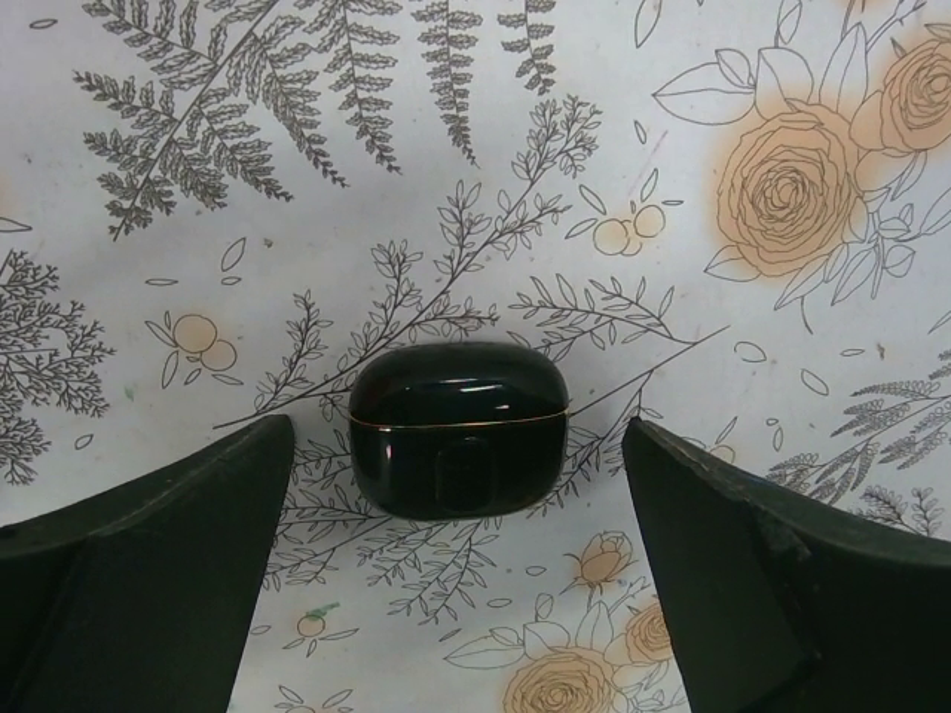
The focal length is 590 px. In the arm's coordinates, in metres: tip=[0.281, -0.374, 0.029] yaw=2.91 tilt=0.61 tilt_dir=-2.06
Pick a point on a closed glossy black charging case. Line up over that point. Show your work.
Closed glossy black charging case: pixel (458, 400)
Where the gripper would land: (458, 432)
Error right in the image ~ -0.002 m
Error up in the image ~ 0.014 m
Image right, in the arm's axes = (cos(yaw), sin(yaw)) = (cos(2.91), sin(2.91)) = (-0.973, 0.230)
Image up, in the arm's axes = (-sin(yaw), cos(yaw)) = (-0.230, -0.973)
Move = error right * image right + error up * image up = -0.002 * (-0.973, 0.230) + 0.014 * (-0.230, -0.973) = (-0.001, -0.014) m
Goal = tip + move = (0.281, -0.374) + (-0.001, -0.014) = (0.280, -0.388) m
Length of the move = sqrt((-0.001)**2 + (-0.014)**2) = 0.014 m
Lined up already (within 0.02 m)? 0.014 < 0.02, so yes
